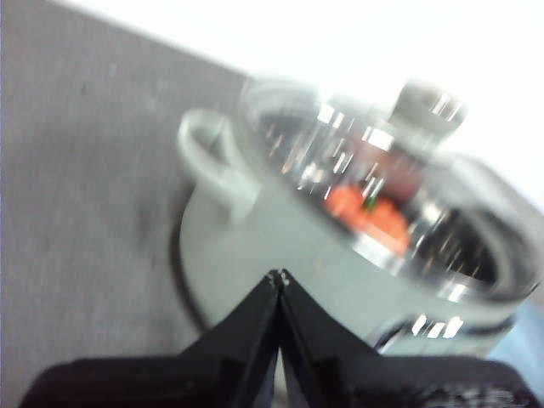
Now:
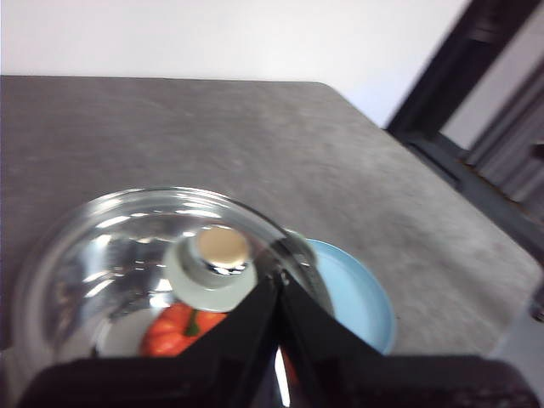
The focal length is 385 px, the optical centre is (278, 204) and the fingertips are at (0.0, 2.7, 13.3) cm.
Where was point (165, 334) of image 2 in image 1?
[344, 196]
